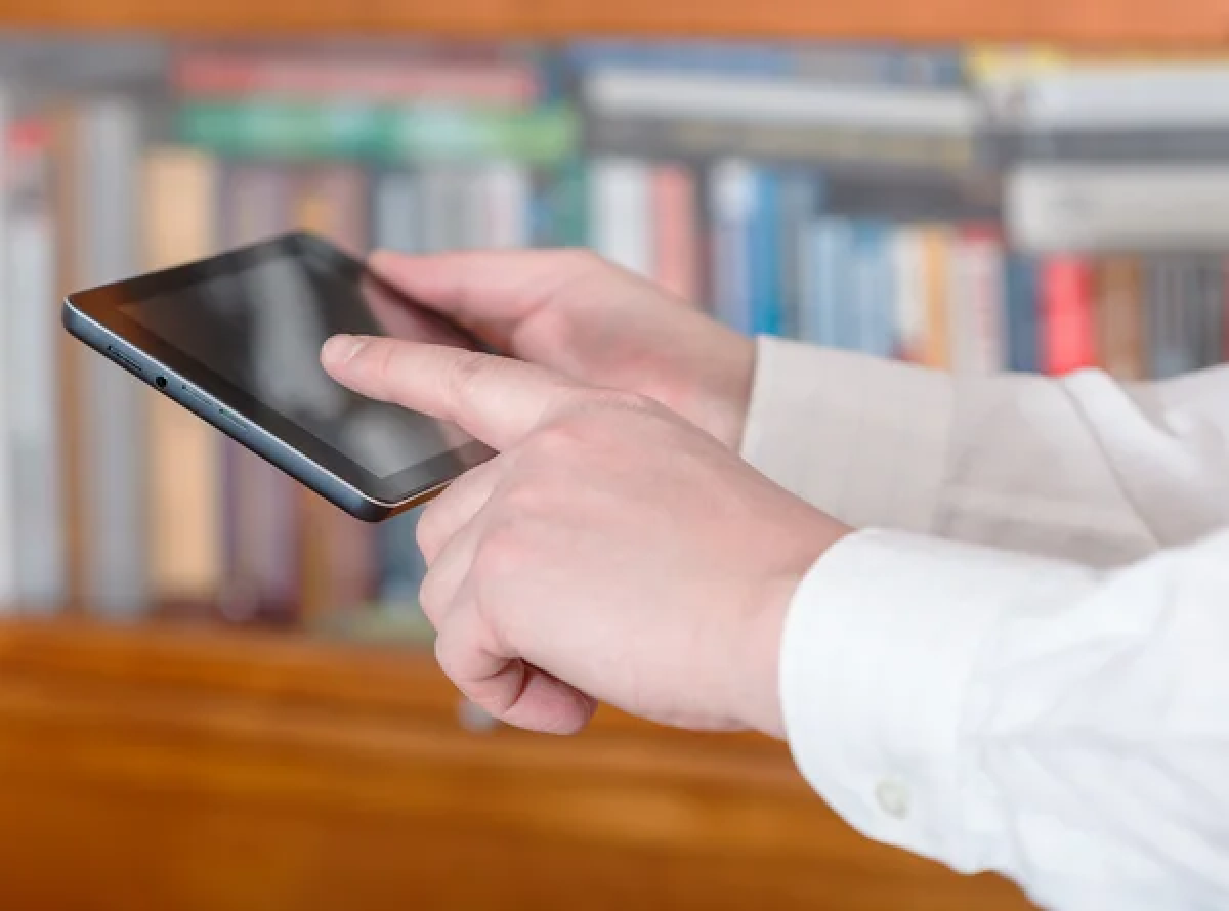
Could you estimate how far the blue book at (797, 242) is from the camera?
Approx. 1.23 m.

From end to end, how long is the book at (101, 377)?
Approx. 0.26 m.

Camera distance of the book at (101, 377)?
Approx. 1.30 m.

